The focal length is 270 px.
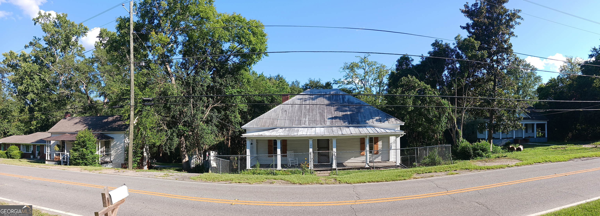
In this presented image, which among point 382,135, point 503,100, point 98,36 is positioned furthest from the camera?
point 98,36

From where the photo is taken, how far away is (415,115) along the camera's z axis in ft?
73.7

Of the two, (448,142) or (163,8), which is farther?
(448,142)

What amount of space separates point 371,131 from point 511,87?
1439 centimetres

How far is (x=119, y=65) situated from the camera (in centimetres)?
2755

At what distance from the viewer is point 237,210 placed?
26.8 ft

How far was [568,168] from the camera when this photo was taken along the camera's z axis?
44.6 feet

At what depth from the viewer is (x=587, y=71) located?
32.1m

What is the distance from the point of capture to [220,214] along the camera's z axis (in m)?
7.80

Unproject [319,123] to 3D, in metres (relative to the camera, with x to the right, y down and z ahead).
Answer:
(1.60, 1.26, 21.92)

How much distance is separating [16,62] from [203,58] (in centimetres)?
3926

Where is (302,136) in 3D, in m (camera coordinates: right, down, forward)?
(0.17, 2.02, 18.53)

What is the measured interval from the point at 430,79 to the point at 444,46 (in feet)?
14.1

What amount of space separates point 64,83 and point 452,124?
5053 centimetres

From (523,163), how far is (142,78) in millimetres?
26806

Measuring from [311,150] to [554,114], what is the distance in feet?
126

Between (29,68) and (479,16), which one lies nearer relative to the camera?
(479,16)

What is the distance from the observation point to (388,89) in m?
31.0

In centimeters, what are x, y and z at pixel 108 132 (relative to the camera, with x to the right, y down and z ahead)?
(-1894, 246, 2630)

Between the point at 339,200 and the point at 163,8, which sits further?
the point at 163,8

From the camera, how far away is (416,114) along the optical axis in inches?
881

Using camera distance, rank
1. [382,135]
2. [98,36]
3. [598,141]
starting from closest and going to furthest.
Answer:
[382,135], [598,141], [98,36]

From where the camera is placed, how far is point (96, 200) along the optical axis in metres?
9.42
